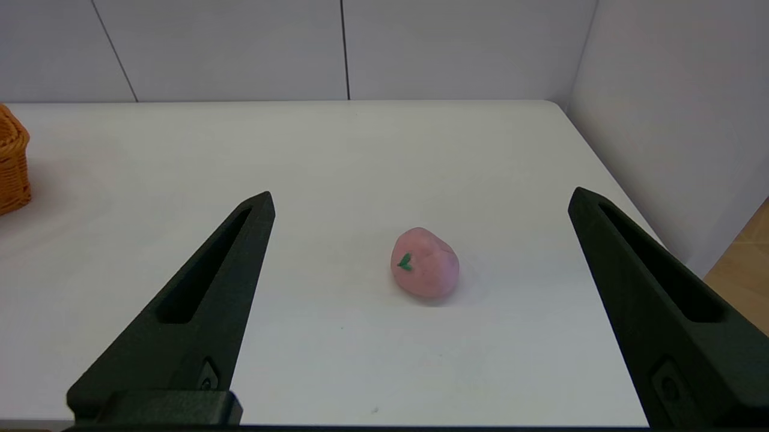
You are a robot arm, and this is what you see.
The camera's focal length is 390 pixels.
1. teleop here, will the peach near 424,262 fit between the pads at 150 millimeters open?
yes
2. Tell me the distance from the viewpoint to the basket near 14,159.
about 447 millimeters
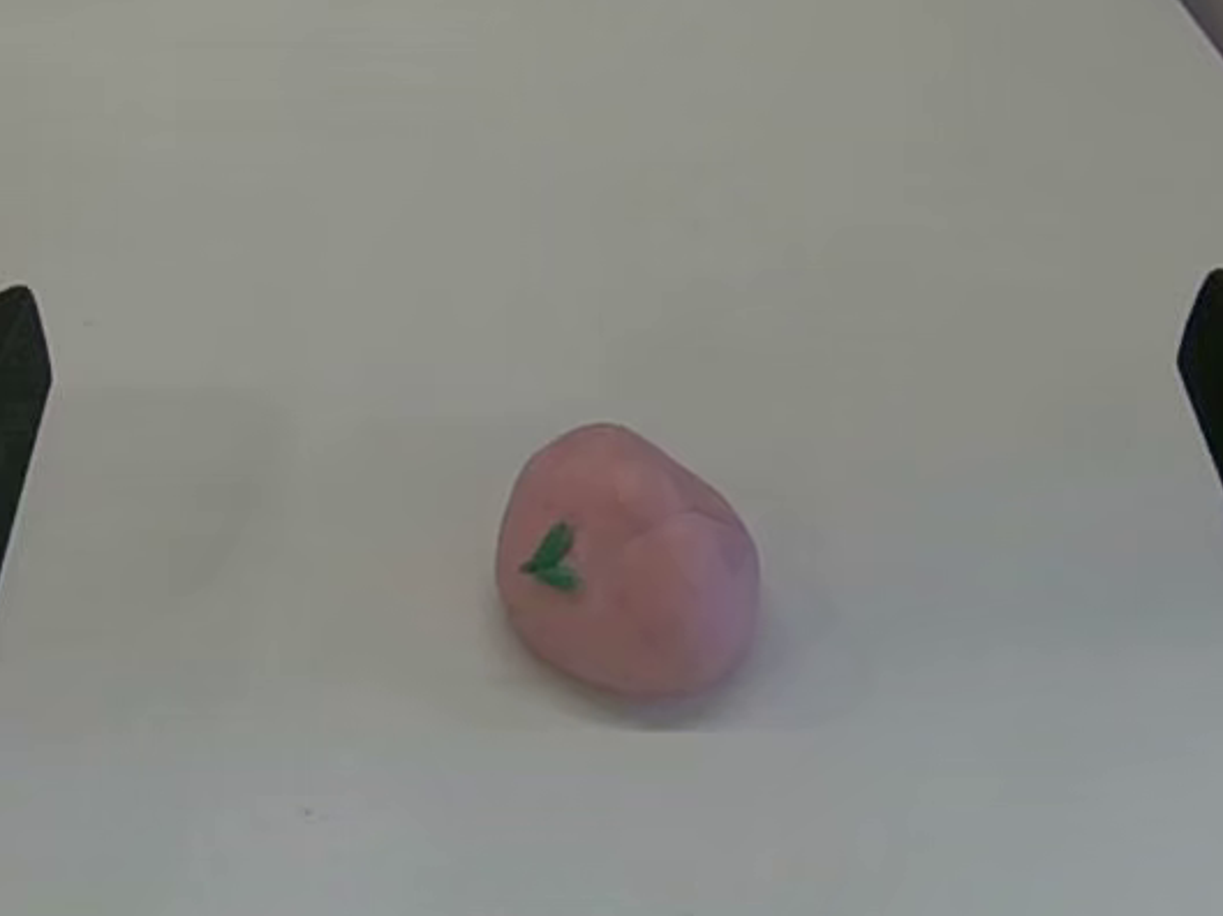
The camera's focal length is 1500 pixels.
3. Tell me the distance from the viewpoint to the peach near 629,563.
about 332 millimeters
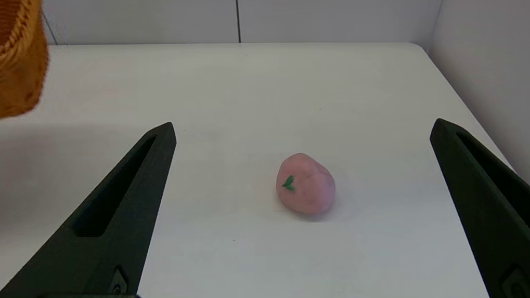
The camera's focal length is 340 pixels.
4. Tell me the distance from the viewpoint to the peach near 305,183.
about 332 millimeters
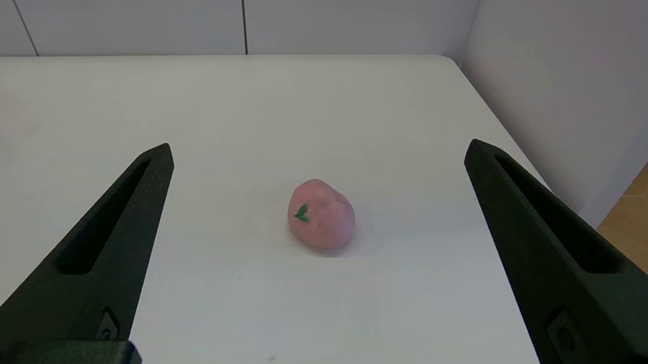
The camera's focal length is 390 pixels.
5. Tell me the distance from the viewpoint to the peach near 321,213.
about 333 millimeters
